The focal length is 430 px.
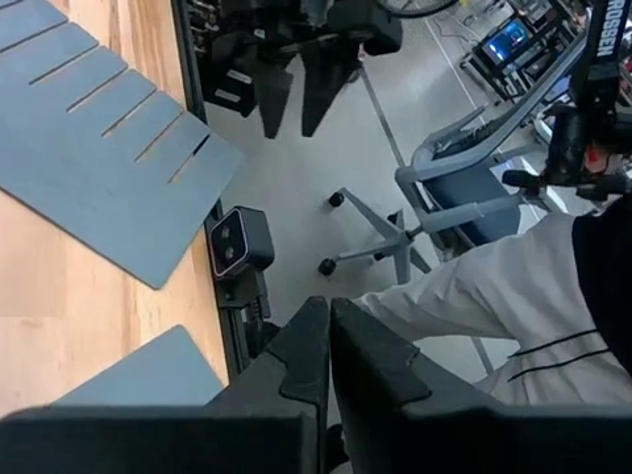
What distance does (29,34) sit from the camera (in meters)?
0.34

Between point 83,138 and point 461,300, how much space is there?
2.369 feet

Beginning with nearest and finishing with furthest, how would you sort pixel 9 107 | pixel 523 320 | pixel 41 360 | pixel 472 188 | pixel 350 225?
pixel 41 360 → pixel 9 107 → pixel 523 320 → pixel 472 188 → pixel 350 225

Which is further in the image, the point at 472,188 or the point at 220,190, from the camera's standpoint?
the point at 472,188

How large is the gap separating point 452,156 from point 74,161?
4.220 feet

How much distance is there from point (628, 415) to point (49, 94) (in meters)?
0.39

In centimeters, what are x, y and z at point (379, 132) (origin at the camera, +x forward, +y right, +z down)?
(260.5, 37.9, -63.1)

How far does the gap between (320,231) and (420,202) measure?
1.514 feet

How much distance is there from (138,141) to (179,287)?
137 millimetres

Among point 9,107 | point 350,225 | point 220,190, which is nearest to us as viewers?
point 9,107

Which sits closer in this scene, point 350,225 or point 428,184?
point 428,184

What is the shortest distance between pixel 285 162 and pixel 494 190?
850 mm

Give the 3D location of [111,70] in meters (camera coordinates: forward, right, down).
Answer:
(0.375, -0.186, -0.151)

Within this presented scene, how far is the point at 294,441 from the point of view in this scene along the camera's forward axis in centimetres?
3.5

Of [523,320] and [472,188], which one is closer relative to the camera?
[523,320]

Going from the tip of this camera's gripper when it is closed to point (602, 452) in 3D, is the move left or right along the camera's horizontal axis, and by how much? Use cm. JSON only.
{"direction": "right", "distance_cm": 2.1}

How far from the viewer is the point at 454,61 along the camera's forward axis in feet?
14.79

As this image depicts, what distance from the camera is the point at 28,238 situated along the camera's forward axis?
0.26 metres

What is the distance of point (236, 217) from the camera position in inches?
12.55

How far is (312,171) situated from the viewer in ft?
6.43

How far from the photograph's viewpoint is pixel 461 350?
79.12 inches

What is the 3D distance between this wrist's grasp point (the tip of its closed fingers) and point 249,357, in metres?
0.23

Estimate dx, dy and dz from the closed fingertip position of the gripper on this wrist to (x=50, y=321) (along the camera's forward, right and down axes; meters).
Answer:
(0.135, -0.163, 0.031)

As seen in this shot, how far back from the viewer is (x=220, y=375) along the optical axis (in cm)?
29.9

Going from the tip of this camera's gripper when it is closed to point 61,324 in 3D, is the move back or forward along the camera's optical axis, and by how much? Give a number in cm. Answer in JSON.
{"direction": "forward", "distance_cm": 13.9}

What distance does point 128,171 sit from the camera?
1.096 feet

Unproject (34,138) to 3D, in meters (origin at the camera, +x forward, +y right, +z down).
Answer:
(0.296, -0.205, -0.071)
